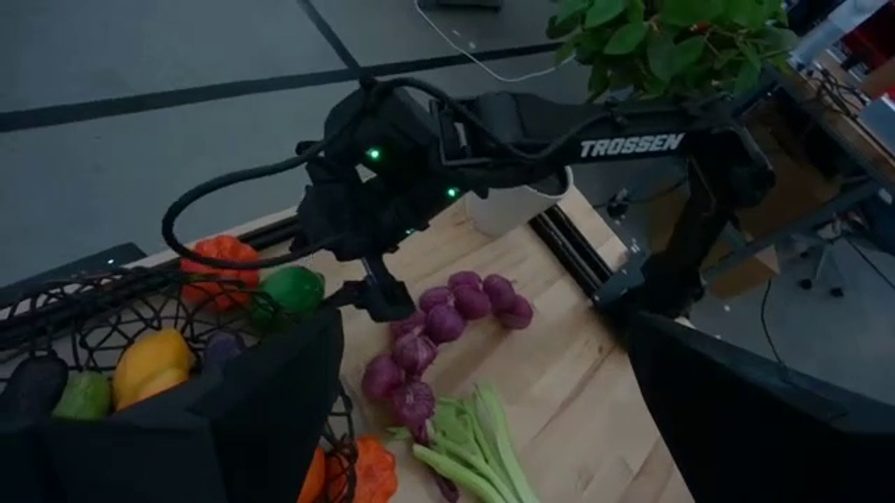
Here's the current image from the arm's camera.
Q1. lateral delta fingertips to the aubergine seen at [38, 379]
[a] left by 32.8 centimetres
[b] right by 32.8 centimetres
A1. a

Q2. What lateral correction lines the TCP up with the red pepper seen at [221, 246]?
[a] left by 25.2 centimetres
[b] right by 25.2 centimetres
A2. a

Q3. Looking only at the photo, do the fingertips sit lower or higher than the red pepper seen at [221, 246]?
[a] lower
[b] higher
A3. a

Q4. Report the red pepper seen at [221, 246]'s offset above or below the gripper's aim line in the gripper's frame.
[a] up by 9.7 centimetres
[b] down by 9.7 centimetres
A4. b

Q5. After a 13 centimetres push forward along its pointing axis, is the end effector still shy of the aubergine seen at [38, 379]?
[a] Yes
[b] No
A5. a

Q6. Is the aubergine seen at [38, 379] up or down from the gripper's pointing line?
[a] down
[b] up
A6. a

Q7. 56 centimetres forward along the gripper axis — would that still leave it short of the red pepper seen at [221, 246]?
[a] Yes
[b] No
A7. b

